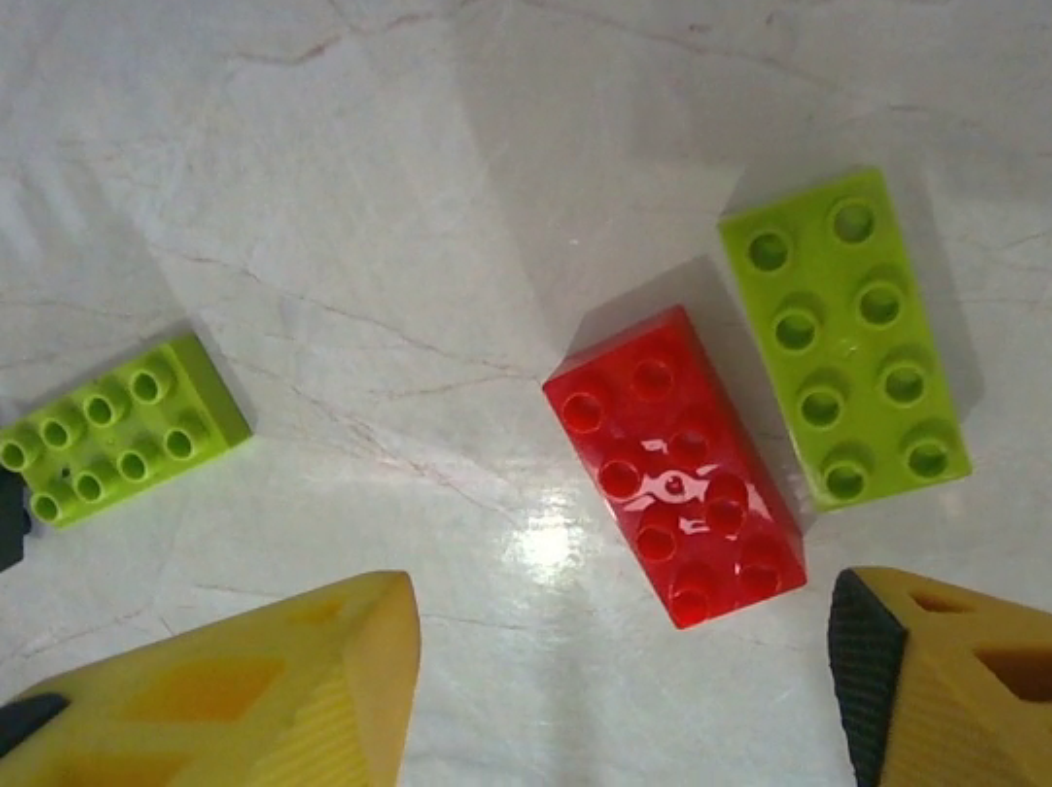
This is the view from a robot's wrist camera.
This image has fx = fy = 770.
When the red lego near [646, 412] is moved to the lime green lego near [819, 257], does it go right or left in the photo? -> right
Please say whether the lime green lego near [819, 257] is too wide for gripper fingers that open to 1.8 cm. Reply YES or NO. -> YES
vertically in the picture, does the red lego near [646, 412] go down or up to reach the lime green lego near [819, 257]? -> up
